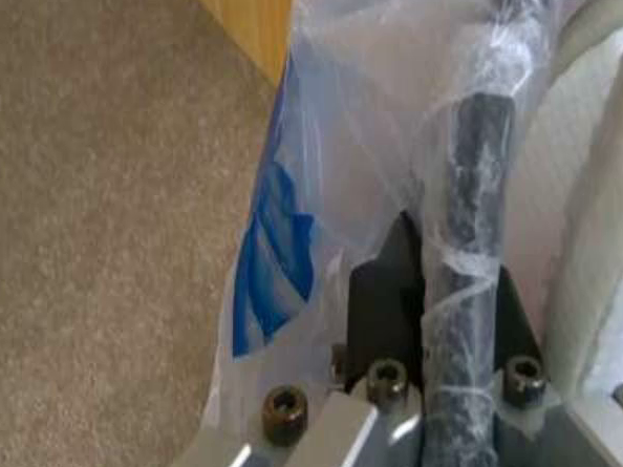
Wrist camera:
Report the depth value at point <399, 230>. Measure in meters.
0.133 meters.
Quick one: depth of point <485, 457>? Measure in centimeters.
9.2 centimeters.
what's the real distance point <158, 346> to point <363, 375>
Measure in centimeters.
33.2 centimeters.
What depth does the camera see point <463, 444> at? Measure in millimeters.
92 millimeters.
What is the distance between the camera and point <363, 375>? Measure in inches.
4.1 inches.
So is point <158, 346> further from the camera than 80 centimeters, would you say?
No.
